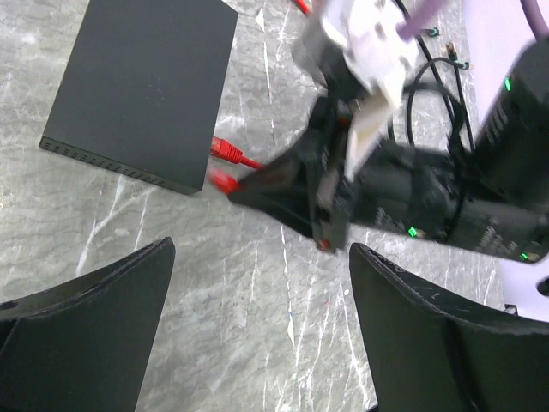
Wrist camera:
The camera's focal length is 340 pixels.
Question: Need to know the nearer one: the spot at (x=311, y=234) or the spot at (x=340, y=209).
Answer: The spot at (x=340, y=209).

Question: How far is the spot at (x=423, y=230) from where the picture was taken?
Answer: 192 millimetres.

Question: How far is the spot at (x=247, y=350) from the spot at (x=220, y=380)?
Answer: 32 millimetres.

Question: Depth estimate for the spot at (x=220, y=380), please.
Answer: 259 millimetres.

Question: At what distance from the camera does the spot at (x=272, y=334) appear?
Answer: 297 millimetres.

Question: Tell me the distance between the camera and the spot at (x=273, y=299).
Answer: 301 millimetres.

